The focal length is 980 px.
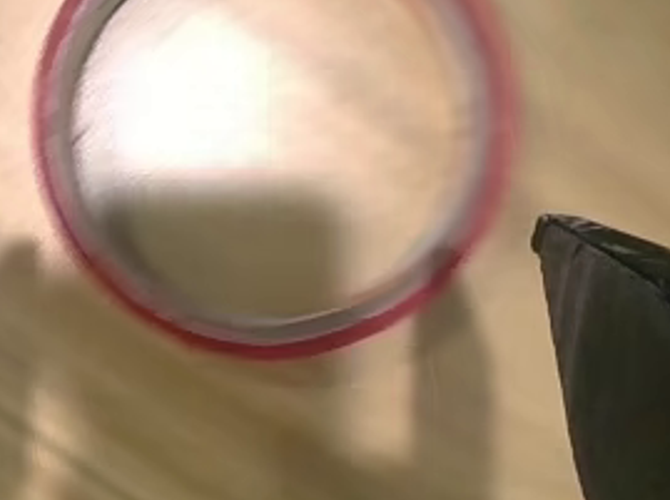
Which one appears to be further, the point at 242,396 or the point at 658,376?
the point at 242,396

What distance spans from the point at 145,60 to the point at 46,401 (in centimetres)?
6.8

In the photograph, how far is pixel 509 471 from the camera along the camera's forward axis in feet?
0.652

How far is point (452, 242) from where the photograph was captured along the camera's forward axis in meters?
0.196

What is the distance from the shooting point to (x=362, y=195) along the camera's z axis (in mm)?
194

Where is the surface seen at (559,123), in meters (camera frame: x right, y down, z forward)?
(0.043, -0.025, 0.200)

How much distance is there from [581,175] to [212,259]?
7.4 centimetres

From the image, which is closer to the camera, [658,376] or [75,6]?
[658,376]

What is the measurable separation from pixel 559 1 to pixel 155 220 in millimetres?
90

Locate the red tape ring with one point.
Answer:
[272,115]

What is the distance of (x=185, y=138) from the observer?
18.8cm

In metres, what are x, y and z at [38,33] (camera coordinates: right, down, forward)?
(-0.057, -0.042, 0.183)

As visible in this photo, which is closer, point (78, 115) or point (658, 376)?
point (658, 376)

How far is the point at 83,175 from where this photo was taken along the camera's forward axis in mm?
185

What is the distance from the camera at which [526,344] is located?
19.9 centimetres

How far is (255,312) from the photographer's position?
0.190 meters

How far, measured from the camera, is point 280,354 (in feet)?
0.625
